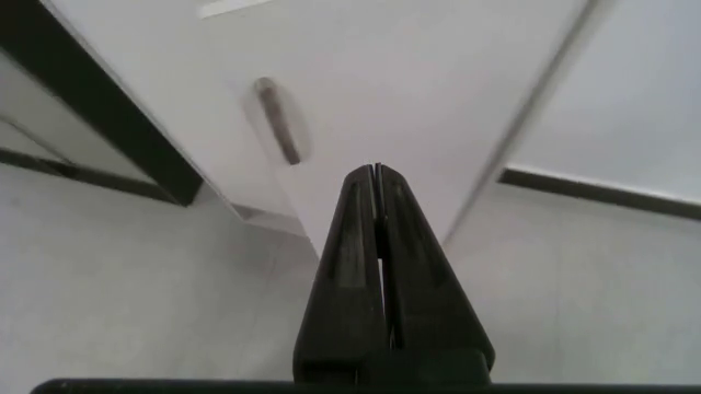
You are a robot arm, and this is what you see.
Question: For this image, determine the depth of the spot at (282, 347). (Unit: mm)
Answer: From where the picture was taken, the spot at (282, 347) is about 849 mm away.

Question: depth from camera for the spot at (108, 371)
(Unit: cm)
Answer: The camera is separated from the spot at (108, 371) by 86.7 cm.

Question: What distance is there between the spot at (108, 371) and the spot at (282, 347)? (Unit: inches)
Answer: Going straight from the spot at (108, 371) to the spot at (282, 347) covers 17.1 in.

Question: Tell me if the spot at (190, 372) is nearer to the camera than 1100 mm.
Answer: yes

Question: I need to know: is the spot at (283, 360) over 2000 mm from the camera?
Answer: no

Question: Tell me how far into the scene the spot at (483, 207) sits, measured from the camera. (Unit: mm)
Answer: Along the camera's viewing axis, the spot at (483, 207) is 903 mm out.

